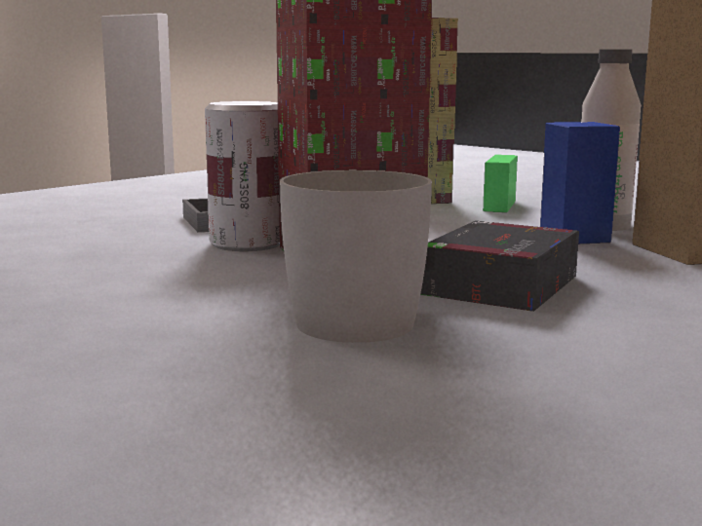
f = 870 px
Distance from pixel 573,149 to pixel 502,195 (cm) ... 17.3 centimetres
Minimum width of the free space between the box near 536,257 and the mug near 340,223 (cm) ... 3.8 centimetres
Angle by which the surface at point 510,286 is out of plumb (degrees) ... 0 deg
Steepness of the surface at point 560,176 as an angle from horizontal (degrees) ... 90 deg
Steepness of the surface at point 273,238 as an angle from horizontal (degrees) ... 90 deg
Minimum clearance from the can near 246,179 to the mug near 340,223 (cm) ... 13.2 centimetres
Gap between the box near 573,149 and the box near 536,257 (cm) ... 10.5 centimetres
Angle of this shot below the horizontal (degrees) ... 14 deg
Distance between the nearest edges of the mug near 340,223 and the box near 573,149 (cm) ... 24.8 centimetres
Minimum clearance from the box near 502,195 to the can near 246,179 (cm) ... 25.0 centimetres
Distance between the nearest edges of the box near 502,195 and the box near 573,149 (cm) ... 11.2 centimetres
